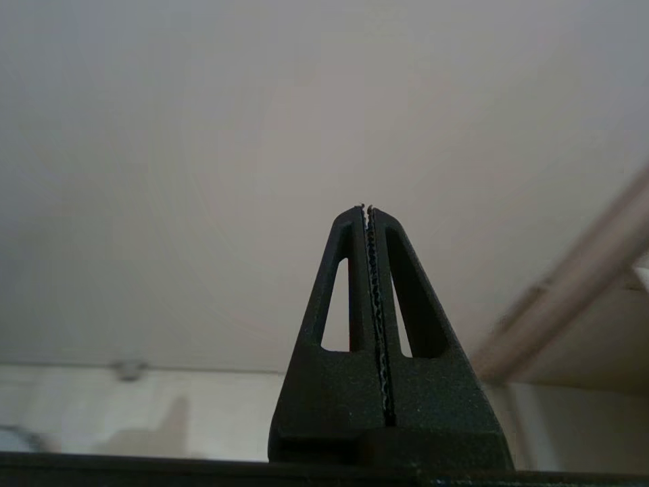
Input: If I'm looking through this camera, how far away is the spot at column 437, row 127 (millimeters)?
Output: It's 447 millimeters away.
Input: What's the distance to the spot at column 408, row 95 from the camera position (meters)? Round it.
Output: 0.42 meters, roughly.
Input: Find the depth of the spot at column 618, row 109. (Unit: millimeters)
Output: The depth is 445 millimeters.
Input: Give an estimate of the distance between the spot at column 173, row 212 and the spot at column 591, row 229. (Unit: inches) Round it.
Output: Best guess: 21 inches.
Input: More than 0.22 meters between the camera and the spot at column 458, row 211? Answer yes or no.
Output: Yes.
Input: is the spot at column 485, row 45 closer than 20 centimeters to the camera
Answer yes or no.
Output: No.
